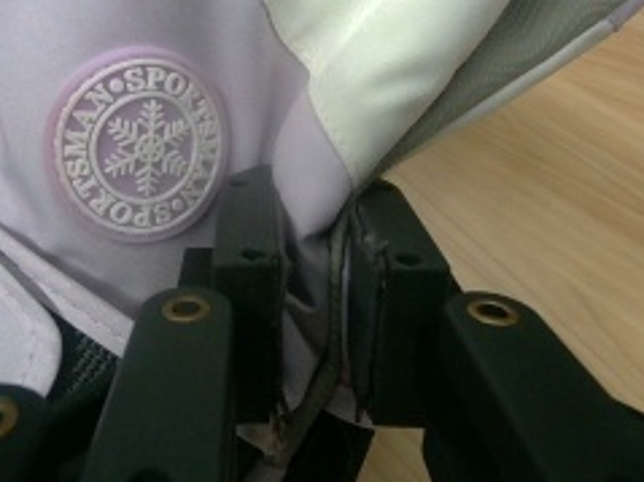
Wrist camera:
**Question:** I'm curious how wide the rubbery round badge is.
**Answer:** ~2.6cm.

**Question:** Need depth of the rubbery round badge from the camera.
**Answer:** ~8.9cm.

